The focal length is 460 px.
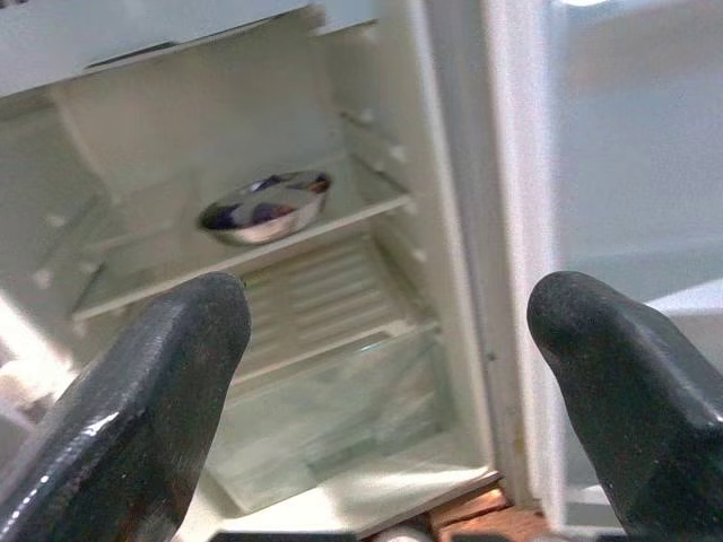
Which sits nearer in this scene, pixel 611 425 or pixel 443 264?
pixel 611 425

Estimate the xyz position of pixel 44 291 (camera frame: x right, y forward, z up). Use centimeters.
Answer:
(-31.6, 45.2, -2.1)

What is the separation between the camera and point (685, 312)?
0.322 metres

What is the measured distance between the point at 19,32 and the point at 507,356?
1.660ft

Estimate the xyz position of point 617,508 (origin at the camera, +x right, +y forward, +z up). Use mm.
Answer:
(42, 74, -39)

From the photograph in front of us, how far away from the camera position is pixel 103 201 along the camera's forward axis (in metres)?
0.640

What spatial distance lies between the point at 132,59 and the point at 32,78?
3.08 inches

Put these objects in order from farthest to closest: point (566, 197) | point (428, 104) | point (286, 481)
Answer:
point (286, 481) > point (428, 104) > point (566, 197)

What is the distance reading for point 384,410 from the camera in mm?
675

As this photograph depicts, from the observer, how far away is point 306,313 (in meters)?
0.650

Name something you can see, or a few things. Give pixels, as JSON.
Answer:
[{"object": "bowl", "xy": [264, 207]}]

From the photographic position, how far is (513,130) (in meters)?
0.285

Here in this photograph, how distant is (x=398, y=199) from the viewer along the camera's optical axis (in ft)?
1.678

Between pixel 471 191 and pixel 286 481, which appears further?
pixel 286 481

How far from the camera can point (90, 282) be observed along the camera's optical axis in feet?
1.742

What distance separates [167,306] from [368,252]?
0.672 meters

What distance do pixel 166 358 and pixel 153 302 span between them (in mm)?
16

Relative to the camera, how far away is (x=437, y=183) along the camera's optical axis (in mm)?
429
